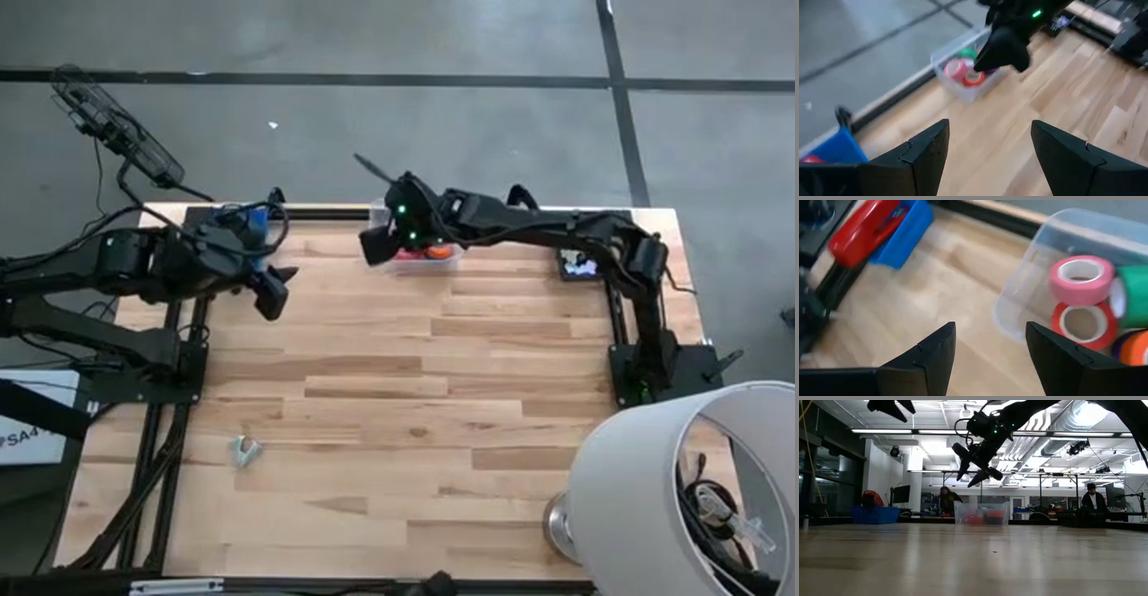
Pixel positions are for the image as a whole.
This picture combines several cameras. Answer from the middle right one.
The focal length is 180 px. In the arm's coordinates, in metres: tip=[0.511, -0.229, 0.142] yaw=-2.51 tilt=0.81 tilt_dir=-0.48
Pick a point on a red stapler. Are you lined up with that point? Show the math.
Red stapler: pixel (864, 227)
Spot straight below the gripper: (1030, 345)
Offset right in the image: about -0.228 m
Offset up in the image: about 0.188 m
Image right, in the arm's axes = (cos(yaw), sin(yaw)) = (cos(-2.51), sin(-2.51)) = (-0.807, -0.590)
Image up, in the arm's axes = (-sin(yaw), cos(yaw)) = (0.590, -0.807)
Move = offset right * image right + offset up * image up = -0.228 * (-0.807, -0.590) + 0.188 * (0.590, -0.807) = (0.295, -0.017) m
Target = tip + move = (0.511, -0.229) + (0.295, -0.017) = (0.806, -0.246) m
Distance to move = sqrt(0.295^2 + (-0.017)^2) = 0.295 m
Lined up (within 0.02 m)? 0.295 >= 0.02, so no
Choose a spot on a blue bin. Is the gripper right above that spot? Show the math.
Blue bin: pixel (905, 234)
Spot straight below the gripper: (1030, 345)
Offset right in the image: about -0.192 m
Offset up in the image: about 0.200 m
Image right, in the arm's axes = (cos(yaw), sin(yaw)) = (cos(-2.51), sin(-2.51)) = (-0.807, -0.590)
Image up, in the arm's axes = (-sin(yaw), cos(yaw)) = (0.590, -0.807)
Move = offset right * image right + offset up * image up = -0.192 * (-0.807, -0.590) + 0.200 * (0.590, -0.807) = (0.273, -0.048) m
Target = tip + move = (0.511, -0.229) + (0.273, -0.048) = (0.784, -0.277) m
Distance to move = sqrt(0.273^2 + (-0.048)^2) = 0.277 m
Lined up (within 0.02 m)? 0.277 >= 0.02, so no
